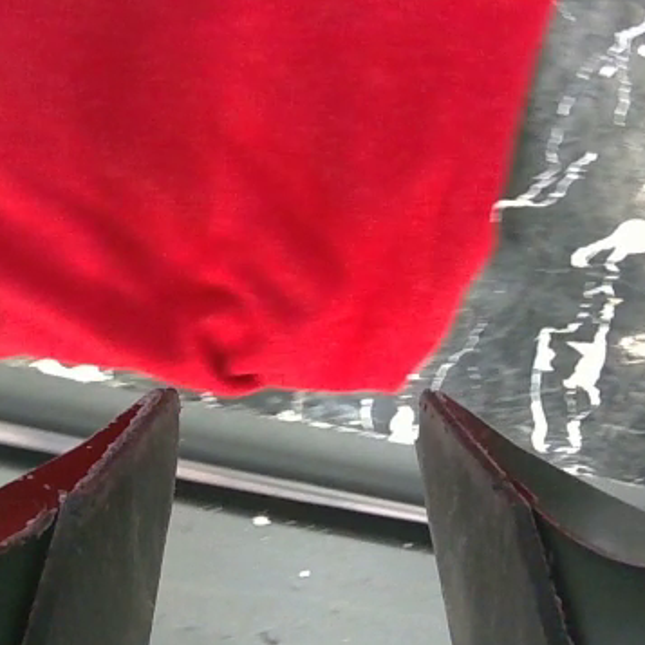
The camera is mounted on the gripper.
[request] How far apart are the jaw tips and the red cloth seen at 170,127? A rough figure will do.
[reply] 3 inches
